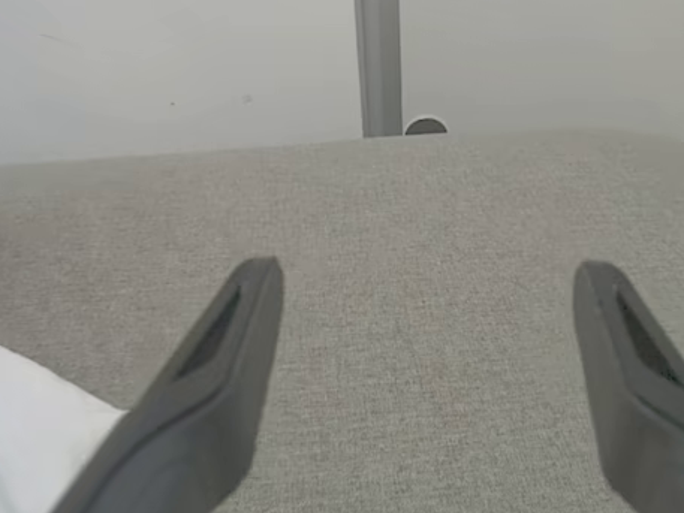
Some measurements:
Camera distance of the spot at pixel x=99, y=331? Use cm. The spot at pixel x=99, y=331 sits 30.9cm from the camera.
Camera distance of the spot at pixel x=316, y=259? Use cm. The spot at pixel x=316, y=259 sits 34.3cm from the camera.
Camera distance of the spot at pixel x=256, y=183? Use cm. The spot at pixel x=256, y=183 sits 40.7cm from the camera.
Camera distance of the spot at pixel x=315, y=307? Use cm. The spot at pixel x=315, y=307 sits 31.6cm from the camera.
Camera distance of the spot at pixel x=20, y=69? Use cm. The spot at pixel x=20, y=69 sits 61.5cm from the camera.
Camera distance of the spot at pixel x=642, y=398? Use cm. The spot at pixel x=642, y=398 sits 8.1cm from the camera.
